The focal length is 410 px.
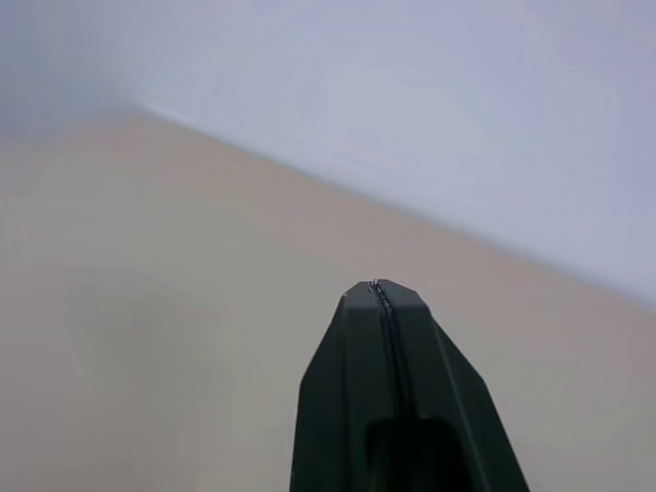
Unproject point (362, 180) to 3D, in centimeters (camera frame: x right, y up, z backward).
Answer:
(5.2, 8.6, -53.8)

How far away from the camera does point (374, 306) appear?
0.076m

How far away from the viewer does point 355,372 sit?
0.065 metres

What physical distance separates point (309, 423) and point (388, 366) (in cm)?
1.6

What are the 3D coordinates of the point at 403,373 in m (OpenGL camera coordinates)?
(0.013, -0.021, -0.065)

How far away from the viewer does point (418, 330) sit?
0.235ft

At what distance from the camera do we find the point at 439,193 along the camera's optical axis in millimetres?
501

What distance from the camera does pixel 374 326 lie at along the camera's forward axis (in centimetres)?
7.2

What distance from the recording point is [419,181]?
0.506 m

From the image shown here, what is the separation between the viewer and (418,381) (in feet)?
0.208

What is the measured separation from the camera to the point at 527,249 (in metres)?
0.484

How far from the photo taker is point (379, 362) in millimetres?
66

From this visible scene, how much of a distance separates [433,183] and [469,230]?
7.5 cm

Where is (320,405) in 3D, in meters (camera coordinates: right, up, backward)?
(0.000, -0.025, -0.063)
